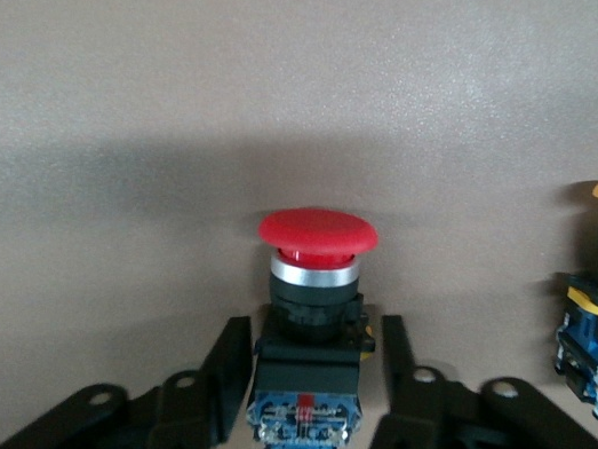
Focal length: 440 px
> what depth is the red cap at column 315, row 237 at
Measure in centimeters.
Its depth is about 13.2 centimeters.
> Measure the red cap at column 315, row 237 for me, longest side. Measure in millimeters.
Somewhere around 35 millimeters.
